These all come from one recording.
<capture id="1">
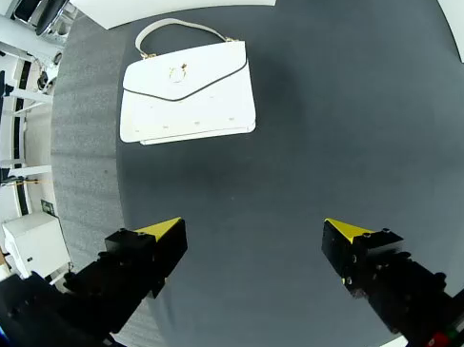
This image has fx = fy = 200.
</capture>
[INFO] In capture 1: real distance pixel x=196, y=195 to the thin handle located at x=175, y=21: 32.8 centimeters.
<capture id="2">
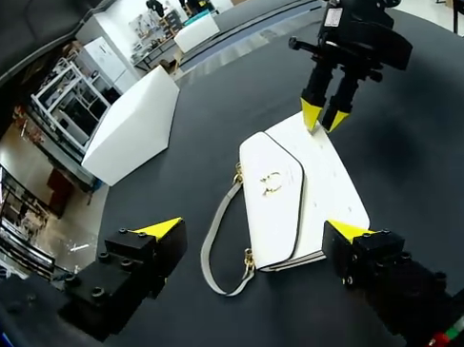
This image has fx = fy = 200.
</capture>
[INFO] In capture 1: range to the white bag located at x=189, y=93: 24.9 centimeters.
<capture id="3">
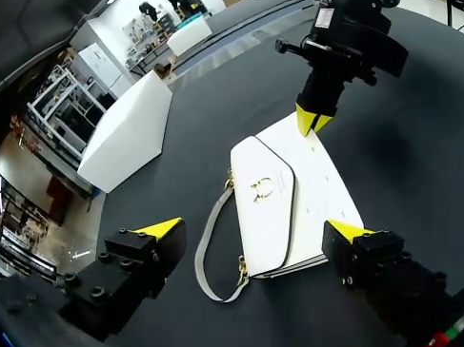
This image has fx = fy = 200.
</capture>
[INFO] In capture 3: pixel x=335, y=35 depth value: 13.7 centimeters.
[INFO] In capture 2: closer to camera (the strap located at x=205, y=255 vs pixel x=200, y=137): The strap located at x=205, y=255.
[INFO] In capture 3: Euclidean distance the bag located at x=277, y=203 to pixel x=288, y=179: 3.1 centimeters.
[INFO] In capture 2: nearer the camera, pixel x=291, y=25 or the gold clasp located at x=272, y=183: The gold clasp located at x=272, y=183.
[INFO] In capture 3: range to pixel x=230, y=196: 34.3 centimeters.
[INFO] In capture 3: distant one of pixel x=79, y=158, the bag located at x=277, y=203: Pixel x=79, y=158.
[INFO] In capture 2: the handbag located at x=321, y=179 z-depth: 21.8 centimeters.
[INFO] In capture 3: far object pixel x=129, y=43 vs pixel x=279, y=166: Pixel x=129, y=43.
